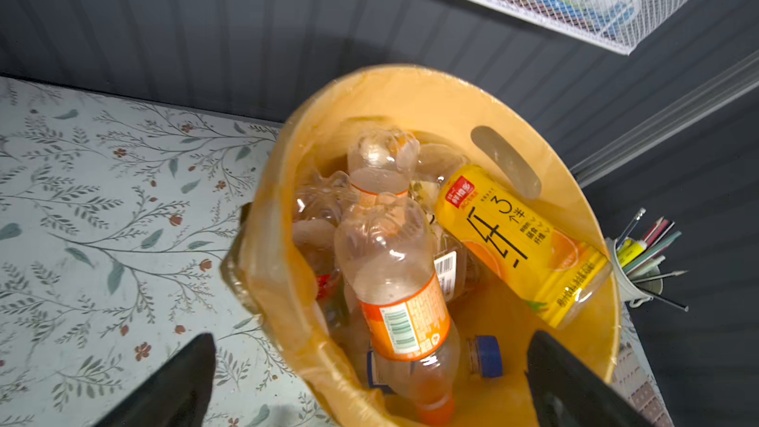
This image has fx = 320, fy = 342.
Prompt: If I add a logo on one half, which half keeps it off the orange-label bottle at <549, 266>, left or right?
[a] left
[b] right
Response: a

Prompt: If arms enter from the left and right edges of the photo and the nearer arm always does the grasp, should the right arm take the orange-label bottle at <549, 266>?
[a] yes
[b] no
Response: a

